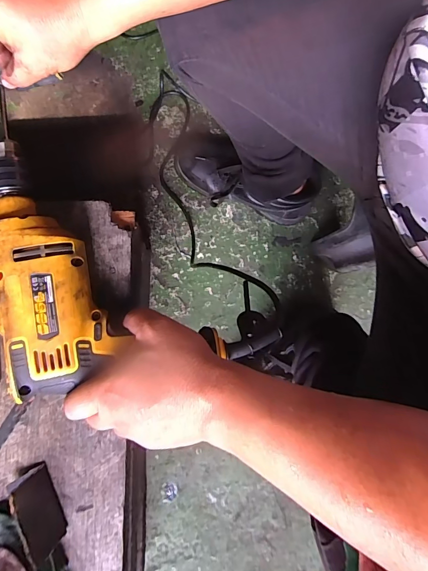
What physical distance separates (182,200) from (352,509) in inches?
21.64

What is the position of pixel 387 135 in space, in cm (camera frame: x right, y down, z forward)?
(13.5, -12.1, 25.6)

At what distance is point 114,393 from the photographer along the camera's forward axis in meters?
0.285

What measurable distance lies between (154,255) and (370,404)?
1.561 feet

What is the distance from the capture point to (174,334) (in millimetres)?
296

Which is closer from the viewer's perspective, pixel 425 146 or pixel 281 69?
pixel 425 146

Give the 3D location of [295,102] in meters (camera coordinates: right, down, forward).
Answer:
(0.087, -0.200, 0.336)

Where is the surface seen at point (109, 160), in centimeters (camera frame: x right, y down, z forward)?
(-21.5, -26.1, 63.5)

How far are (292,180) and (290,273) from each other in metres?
0.220

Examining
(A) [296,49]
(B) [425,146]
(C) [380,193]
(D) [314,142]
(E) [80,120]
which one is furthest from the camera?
(E) [80,120]

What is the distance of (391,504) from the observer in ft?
0.696

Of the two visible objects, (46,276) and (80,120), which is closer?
(46,276)

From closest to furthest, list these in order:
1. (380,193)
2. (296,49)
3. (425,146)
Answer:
1. (425,146)
2. (296,49)
3. (380,193)

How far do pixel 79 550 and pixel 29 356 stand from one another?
0.184 m

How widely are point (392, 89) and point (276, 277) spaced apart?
45.8cm

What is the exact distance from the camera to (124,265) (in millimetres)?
353

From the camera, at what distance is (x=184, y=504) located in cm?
65.7

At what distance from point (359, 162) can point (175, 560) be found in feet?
2.185

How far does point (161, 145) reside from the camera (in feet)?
2.155

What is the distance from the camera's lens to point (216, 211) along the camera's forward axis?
0.670 metres

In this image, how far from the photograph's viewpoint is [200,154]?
609 millimetres

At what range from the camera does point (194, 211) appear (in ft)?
2.183

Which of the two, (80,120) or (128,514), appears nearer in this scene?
(128,514)
